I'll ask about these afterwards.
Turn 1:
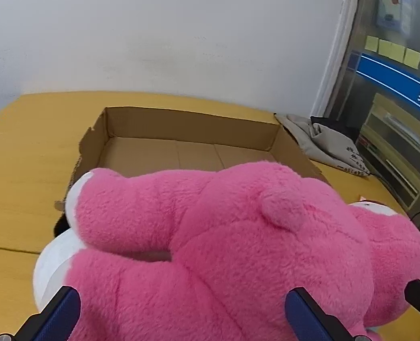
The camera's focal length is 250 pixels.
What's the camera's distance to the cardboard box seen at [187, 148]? About 58.2cm.
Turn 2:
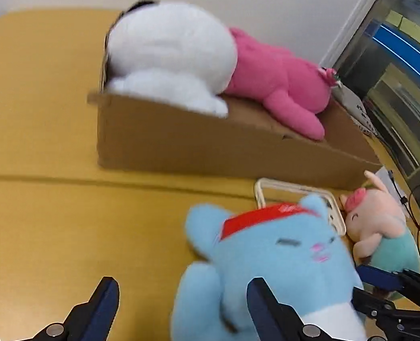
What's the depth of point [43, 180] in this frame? About 19.7cm.
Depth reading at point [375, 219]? Approximately 26.1cm.
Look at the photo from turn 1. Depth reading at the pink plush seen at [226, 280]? Maybe 12.6cm.
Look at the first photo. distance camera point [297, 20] About 84.5cm.
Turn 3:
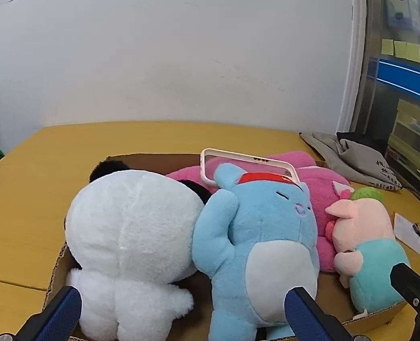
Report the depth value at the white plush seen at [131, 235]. It's about 19.8cm away.
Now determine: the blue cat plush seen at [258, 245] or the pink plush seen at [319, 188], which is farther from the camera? The more distant is the pink plush.
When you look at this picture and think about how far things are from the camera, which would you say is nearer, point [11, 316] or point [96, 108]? Closer: point [11, 316]
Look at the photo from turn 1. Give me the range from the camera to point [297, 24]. Point [297, 24] sits about 85.4cm away.
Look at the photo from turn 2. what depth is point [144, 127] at It's about 20.2cm away.
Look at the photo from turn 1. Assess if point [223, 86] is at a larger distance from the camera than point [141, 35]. Yes.
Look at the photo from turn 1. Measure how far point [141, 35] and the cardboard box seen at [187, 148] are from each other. My estimate is 54.0cm.
